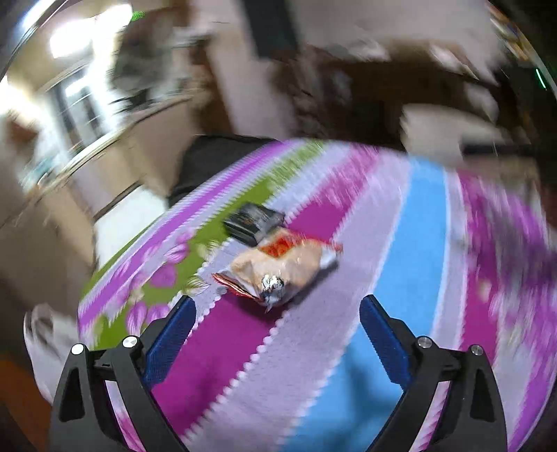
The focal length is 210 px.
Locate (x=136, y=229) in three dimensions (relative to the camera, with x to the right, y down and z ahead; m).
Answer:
(-1.211, -0.052, 1.555)

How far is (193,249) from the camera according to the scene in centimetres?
23.8

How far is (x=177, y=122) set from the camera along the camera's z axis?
1.273 metres

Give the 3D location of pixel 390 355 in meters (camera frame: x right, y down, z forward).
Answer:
(0.046, 0.048, 0.067)

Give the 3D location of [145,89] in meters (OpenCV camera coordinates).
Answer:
(-1.270, -1.404, 1.398)

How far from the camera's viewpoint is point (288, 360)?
0.416 feet

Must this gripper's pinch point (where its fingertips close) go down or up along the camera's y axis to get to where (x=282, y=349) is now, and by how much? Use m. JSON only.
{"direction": "down", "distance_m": 0.045}

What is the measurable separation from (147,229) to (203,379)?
269 millimetres

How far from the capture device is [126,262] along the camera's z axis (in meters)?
0.253

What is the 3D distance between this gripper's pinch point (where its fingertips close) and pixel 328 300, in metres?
0.049

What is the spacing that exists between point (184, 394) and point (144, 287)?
0.138m

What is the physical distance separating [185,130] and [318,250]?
1.586 m

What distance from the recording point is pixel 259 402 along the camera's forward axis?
0.352 ft

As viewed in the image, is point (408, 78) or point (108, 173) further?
point (108, 173)

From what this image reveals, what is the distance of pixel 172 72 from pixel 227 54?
0.679 m

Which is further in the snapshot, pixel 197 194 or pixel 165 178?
pixel 165 178

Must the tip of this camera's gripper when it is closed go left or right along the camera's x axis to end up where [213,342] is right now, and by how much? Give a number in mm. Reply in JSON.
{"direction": "left", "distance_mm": 49}

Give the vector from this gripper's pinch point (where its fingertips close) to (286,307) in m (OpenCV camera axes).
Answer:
(0.007, 0.021, 0.029)

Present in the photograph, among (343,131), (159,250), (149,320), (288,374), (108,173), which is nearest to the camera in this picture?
(288,374)

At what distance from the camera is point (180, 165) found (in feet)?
4.316

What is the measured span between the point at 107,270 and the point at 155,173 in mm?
1415

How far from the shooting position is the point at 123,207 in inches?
82.80

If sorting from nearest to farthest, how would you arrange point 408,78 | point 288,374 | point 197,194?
point 288,374, point 197,194, point 408,78

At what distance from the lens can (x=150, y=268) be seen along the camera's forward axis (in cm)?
23.0

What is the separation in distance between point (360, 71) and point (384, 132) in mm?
709

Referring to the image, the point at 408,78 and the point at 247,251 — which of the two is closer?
the point at 247,251

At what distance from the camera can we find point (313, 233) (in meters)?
0.214
